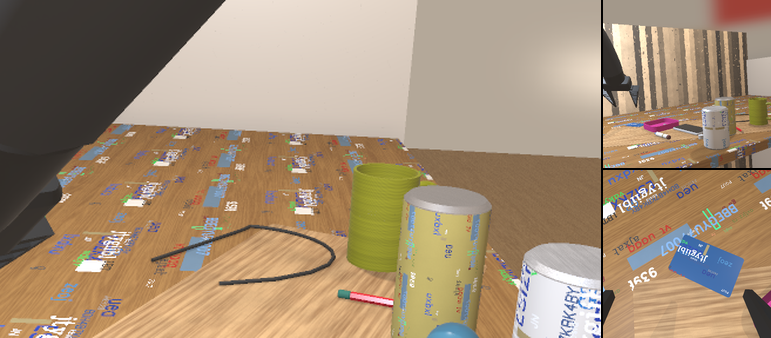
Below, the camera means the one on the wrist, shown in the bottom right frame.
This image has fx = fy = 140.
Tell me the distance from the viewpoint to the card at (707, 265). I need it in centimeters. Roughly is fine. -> 19
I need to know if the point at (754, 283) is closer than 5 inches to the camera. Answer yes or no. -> no
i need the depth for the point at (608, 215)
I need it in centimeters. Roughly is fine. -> 21
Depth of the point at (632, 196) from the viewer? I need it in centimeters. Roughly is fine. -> 22
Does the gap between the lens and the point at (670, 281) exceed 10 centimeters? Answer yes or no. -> yes
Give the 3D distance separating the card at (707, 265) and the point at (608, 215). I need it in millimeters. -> 164
